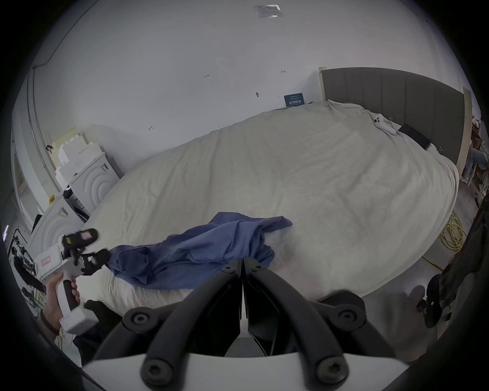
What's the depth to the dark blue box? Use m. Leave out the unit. 1.039
